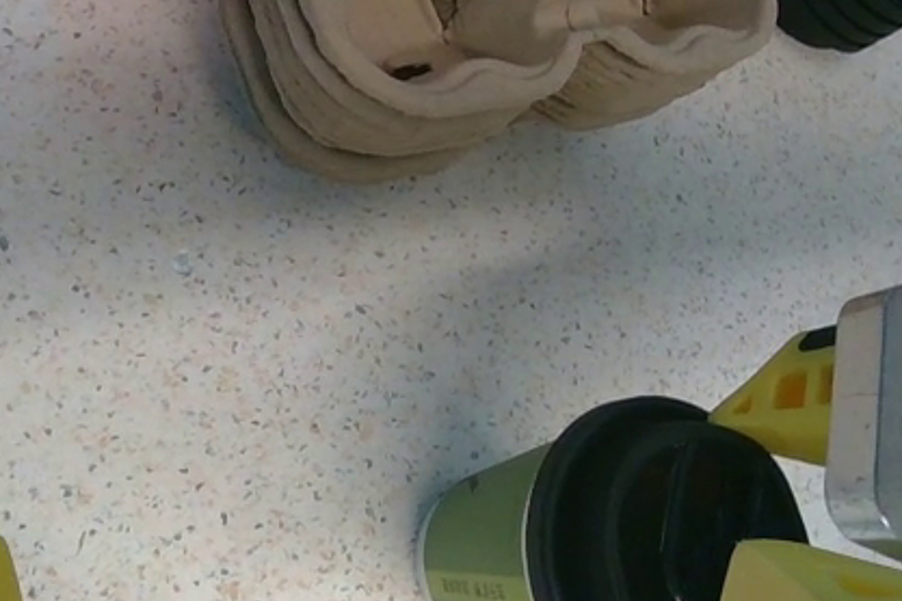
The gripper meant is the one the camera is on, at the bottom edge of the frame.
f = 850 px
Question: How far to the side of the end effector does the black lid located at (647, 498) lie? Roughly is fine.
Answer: Right 7 cm.

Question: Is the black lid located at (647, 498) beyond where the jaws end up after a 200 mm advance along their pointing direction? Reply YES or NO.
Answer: NO.

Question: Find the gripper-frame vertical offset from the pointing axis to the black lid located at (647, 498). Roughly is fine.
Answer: Down 7 cm.

